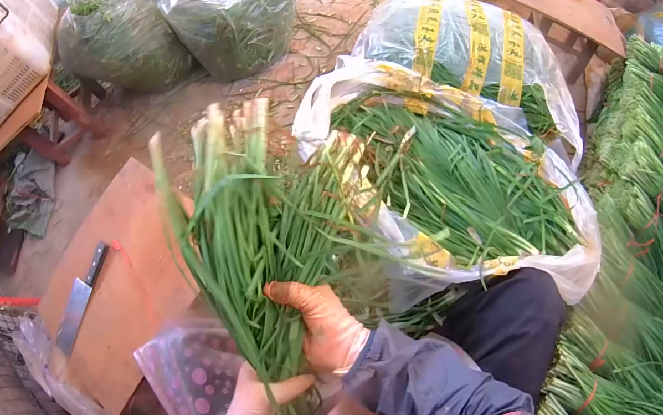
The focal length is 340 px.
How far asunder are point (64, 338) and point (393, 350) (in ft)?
2.330

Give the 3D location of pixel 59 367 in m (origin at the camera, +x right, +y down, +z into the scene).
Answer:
(-0.619, 0.344, 0.526)

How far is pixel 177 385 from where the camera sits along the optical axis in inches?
14.85

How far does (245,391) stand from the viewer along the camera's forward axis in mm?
329

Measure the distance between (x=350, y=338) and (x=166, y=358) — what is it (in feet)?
0.892

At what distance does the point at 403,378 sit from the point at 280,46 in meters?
1.041

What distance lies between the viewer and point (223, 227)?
11.96 inches

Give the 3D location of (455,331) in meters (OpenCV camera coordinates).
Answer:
(0.194, 0.183, 0.472)

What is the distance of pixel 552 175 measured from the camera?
23.10 inches

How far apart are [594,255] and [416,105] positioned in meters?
0.450

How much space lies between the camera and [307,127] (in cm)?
59.3

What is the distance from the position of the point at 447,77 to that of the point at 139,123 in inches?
40.53

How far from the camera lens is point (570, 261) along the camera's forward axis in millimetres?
432

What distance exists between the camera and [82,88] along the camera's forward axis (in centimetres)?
99.5

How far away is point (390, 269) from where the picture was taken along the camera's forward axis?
0.473 metres

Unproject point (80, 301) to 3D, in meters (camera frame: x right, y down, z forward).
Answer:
(-0.527, 0.183, 0.554)

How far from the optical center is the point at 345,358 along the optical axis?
321mm

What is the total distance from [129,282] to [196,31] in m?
0.768
